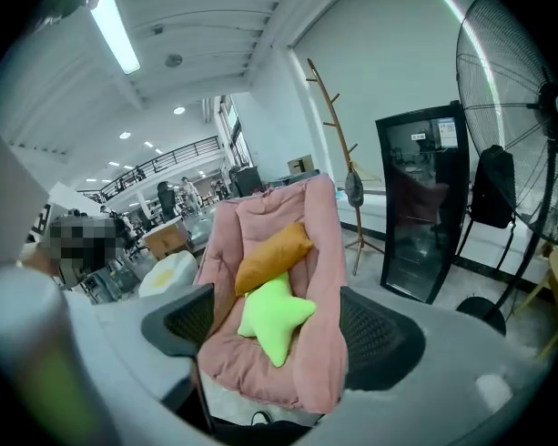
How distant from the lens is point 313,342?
0.870 feet

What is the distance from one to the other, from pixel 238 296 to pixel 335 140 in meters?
1.760

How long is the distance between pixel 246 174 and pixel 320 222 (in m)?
2.415

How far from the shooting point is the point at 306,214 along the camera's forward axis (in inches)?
22.43

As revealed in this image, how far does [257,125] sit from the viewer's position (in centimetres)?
234.7

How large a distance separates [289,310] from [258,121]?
9.457ft

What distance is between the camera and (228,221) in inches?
27.28

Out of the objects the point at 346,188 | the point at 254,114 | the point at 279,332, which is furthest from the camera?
the point at 254,114

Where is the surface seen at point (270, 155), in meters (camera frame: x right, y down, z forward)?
(-0.152, -1.290, 2.445)

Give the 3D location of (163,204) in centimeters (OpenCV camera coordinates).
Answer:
(-195.1, -30.7, 189.4)

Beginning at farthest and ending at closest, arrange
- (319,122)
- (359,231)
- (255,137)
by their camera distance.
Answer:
(255,137) > (319,122) > (359,231)

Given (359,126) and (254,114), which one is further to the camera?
(254,114)

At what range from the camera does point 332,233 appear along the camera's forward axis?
0.427 meters

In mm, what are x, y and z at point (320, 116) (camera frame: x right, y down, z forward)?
(516, -1284, 1385)

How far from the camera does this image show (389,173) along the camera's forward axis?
1.729 feet

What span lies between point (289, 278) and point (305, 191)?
379 millimetres

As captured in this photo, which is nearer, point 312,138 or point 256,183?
point 312,138

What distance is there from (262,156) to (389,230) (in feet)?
8.951

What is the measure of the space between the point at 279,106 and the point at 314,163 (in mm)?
1006

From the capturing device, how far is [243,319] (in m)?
0.464

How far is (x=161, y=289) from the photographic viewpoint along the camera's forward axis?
3.683 ft

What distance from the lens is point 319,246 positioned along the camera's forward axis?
44.7 centimetres

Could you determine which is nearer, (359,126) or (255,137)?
(359,126)
